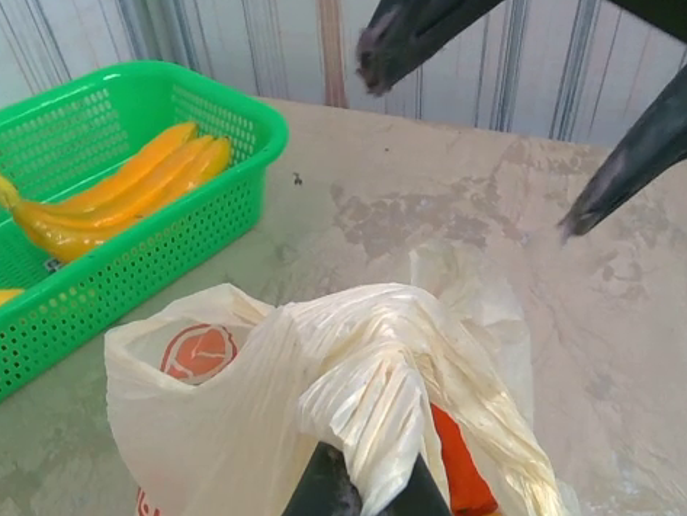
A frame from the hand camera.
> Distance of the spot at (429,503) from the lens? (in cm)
About 6.4 cm
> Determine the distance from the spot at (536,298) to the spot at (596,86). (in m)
About 0.312 m
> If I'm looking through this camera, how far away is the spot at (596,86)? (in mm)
About 632 mm
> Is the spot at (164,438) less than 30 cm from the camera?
Yep
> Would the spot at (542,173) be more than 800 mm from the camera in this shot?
Nope
